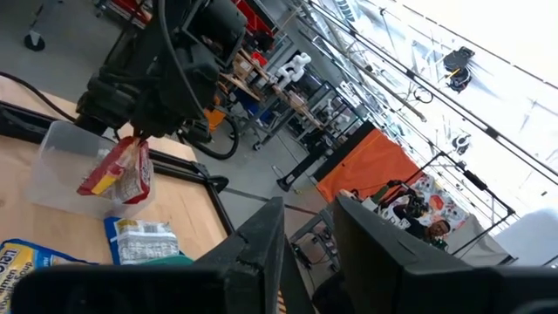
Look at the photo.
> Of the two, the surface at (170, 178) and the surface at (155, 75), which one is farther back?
surface at (170, 178)
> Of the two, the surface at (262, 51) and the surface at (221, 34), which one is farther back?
surface at (262, 51)
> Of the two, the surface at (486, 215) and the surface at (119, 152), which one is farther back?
surface at (486, 215)
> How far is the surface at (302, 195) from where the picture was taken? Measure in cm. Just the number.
455.3
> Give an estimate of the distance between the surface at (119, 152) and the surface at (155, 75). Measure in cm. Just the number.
13.6
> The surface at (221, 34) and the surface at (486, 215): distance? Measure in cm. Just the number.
413.1
